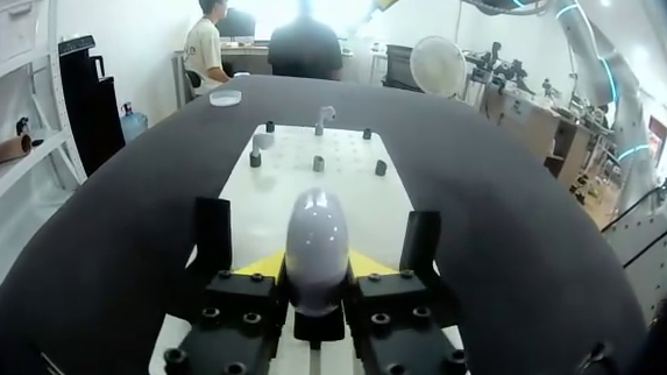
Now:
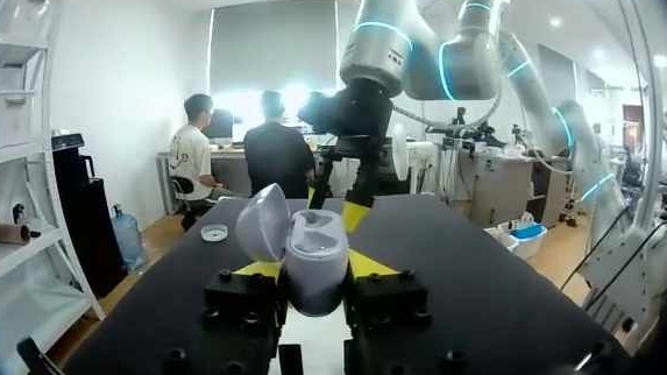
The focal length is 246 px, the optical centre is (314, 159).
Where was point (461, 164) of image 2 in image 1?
[488, 100]
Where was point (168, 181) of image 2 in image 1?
[183, 78]
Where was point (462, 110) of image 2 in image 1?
[498, 45]
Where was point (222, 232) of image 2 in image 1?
[235, 97]
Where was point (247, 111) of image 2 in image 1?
[272, 11]
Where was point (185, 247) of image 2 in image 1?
[190, 111]
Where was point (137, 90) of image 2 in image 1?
out of view
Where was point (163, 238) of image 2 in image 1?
hidden
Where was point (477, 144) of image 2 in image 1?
[508, 83]
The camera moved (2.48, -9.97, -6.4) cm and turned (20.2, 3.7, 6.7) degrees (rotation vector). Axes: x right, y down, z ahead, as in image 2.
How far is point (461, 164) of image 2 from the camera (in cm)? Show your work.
Same point in image 1: (488, 100)
Lens distortion: too large to triangulate
Estimated depth ~ 200.5 cm
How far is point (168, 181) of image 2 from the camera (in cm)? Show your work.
Same point in image 1: (183, 78)
Lens distortion: too large to triangulate
Estimated depth ~ 223.9 cm
